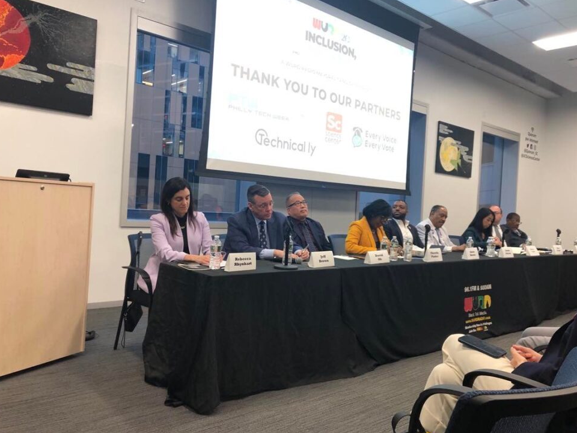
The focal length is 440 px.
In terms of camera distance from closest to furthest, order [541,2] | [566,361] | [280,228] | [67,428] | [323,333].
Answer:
[566,361] → [67,428] → [323,333] → [280,228] → [541,2]

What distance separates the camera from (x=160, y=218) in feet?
8.79

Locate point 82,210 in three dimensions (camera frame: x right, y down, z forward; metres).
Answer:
(-1.19, -0.03, 2.54)

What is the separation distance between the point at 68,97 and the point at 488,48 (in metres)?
5.35

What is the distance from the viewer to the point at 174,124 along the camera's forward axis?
4.21m

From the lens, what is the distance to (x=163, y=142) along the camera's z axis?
13.6ft

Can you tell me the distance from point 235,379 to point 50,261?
1213 millimetres

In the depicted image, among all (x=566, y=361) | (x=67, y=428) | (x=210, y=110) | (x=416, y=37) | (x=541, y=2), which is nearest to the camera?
(x=566, y=361)

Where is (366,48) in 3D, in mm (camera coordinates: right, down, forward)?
(877, -1892, 4906)

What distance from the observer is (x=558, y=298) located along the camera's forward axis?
423cm

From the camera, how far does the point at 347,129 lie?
476 cm

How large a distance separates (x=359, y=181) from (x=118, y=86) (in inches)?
106

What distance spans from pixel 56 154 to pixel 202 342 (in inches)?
89.9

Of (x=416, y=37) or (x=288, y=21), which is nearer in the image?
(x=288, y=21)

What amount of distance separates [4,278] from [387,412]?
6.49 ft

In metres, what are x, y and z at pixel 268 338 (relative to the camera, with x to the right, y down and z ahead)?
(-0.10, 0.60, 2.16)

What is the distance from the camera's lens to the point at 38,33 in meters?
3.21

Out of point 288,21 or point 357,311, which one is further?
point 288,21

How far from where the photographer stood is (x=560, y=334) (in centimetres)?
145

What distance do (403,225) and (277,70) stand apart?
1.93m

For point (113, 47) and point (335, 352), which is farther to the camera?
point (113, 47)

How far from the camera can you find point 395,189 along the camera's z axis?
543 centimetres

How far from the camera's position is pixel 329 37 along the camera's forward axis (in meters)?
4.56
